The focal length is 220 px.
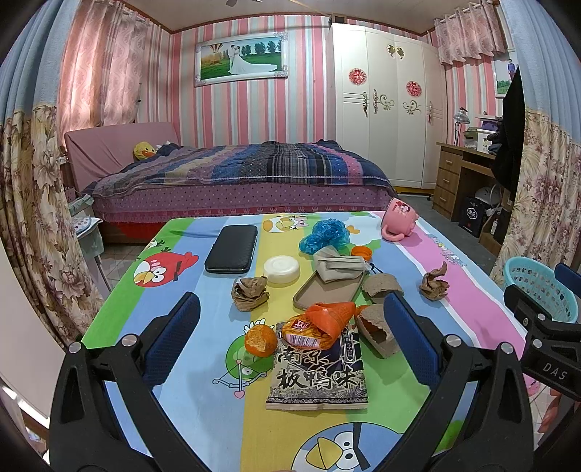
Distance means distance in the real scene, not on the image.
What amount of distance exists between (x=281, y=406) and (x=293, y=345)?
7.2 cm

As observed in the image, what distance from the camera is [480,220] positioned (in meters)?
1.435

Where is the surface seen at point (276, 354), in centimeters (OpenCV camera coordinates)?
(-1.5, 13.5, 21.8)

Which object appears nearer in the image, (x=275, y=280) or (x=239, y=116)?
(x=275, y=280)

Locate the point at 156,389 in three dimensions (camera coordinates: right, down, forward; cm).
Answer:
(-14.6, 17.3, 16.6)

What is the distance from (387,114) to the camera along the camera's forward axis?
7.230 feet

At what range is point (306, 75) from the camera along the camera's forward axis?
99.38 inches

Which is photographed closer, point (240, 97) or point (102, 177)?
point (102, 177)

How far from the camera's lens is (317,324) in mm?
217

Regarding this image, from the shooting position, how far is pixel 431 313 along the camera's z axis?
260 millimetres

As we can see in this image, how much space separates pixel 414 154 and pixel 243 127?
2.286m

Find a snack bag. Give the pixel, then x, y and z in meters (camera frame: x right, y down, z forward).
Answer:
[320,378], at (0.029, 0.145, 0.186)

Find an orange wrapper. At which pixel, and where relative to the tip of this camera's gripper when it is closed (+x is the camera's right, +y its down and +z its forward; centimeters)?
(323, 323), offset (3.4, 6.0, 8.3)

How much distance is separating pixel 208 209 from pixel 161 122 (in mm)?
2217

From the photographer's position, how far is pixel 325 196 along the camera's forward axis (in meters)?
1.199

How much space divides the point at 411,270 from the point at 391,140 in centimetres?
249.0

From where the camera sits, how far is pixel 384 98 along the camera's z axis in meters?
2.129

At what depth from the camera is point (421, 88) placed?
2.027 m

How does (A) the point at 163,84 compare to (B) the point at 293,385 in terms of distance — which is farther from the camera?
(A) the point at 163,84
